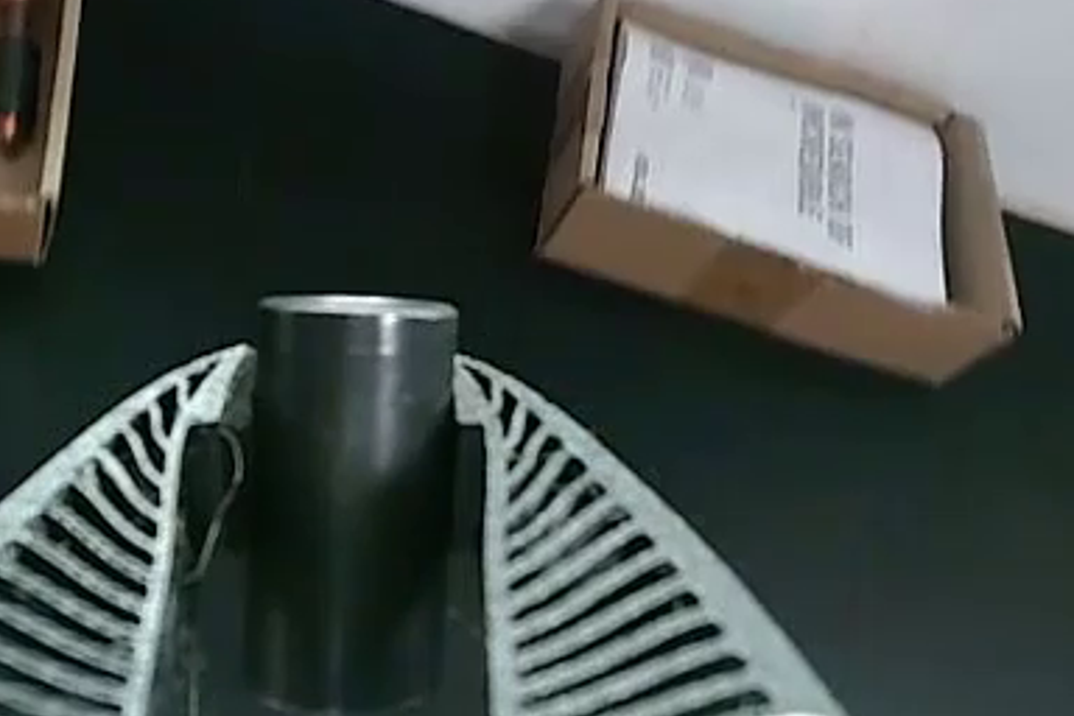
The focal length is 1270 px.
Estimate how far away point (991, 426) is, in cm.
53.4
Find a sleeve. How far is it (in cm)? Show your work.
Position in the image: (359, 510)
Endpoints: (334, 713), (364, 297)
Size in pixels = sqrt((364 - 334)**2 + (713 - 297)**2) = 417 px
Real size ~ 3.9 cm
Depth = focal length * real size / size in pixels = 1270 * 3.9 / 417 = 11.9 cm
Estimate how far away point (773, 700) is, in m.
0.085
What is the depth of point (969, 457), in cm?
52.2
